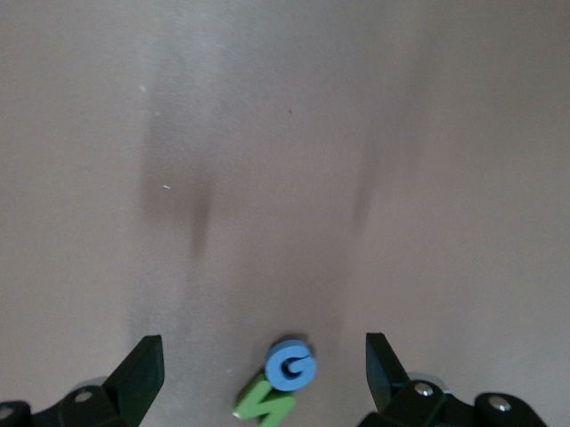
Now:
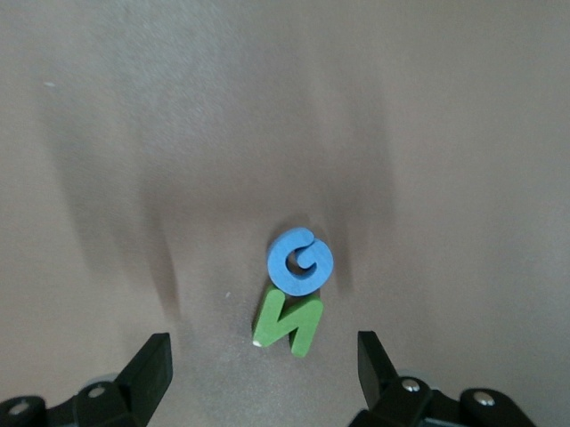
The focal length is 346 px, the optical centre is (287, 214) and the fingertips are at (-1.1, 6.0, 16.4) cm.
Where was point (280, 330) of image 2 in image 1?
[257, 410]
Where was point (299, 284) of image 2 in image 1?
[284, 382]
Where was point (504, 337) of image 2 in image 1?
out of view
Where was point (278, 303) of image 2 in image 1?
[263, 391]
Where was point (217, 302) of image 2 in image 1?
[217, 372]
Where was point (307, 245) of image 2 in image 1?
[301, 358]
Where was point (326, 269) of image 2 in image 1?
[308, 377]
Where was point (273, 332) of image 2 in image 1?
[251, 410]
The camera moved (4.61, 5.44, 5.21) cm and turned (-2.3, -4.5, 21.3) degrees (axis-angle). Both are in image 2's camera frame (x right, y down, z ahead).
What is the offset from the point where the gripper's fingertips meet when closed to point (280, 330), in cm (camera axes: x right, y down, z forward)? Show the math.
In image 1: (257, 410)
Lens distortion: small
Corrected for the turn = (257, 410) rotated by (2.3, 4.5, -21.3) degrees = (353, 386)
Disparity in x = 353 - 280 = 73 px
Pixels from centre = 353 - 287 = 66 px
Depth = (focal length × move right - pixels from centre × move ahead) / disparity = (346 × 4.61 - 66 × 5.21) / 73 = (1595.06 - 343.86) / 73 = 1251.2 / 73 = 17.1 cm
Right of the camera = (x - centre x) × depth / focal length = (280 - 287) × 17.1 / 346 = -0.3 cm
Down from the camera = (y - centre y) × depth / focal length = (330 - 214) × 17.1 / 346 = 5.7 cm
Offset = (right, down, depth) - fingertips = (-0.3, 5.7, 17.1) - (-1.1, 6.0, 16.4) = (0.8, -0.3, 0.7) cm
Would closing now pinch that exact spot? maybe
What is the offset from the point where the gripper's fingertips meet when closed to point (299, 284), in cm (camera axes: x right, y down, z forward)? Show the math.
In image 1: (284, 382)
Lens distortion: small
Corrected for the turn = (284, 382) rotated by (2.3, 4.5, -21.3) degrees = (369, 352)
Disparity in x = 369 - 299 = 70 px
Pixels from centre = 369 - 287 = 82 px
Depth = (focal length × move right - pixels from centre × move ahead) / disparity = (346 × 4.61 - 82 × 5.21) / 70 = (1595.06 - 427.22) / 70 = 1167.84 / 70 = 16.7 cm
Right of the camera = (x - centre x) × depth / focal length = (299 - 287) × 16.7 / 346 = 0.6 cm
Down from the camera = (y - centre y) × depth / focal length = (284 - 214) × 16.7 / 346 = 3.4 cm
Offset = (right, down, depth) - fingertips = (0.6, 3.4, 16.7) - (-1.1, 6.0, 16.4) = (1.7, -2.6, 0.3) cm
Would closing now pinch that exact spot? no
